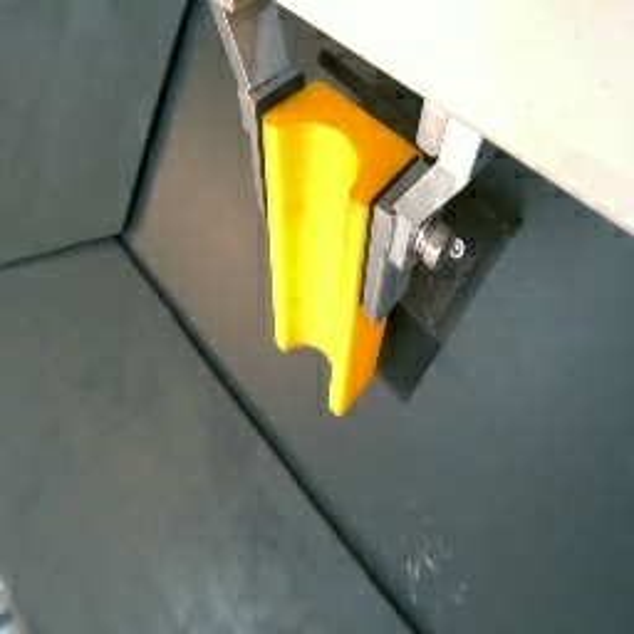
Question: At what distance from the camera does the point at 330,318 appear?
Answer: 0.17 m

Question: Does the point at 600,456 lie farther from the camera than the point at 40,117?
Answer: No

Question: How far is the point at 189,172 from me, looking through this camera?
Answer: 0.35 m

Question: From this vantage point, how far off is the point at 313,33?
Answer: 0.28 m

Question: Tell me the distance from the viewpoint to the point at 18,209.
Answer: 0.37 m

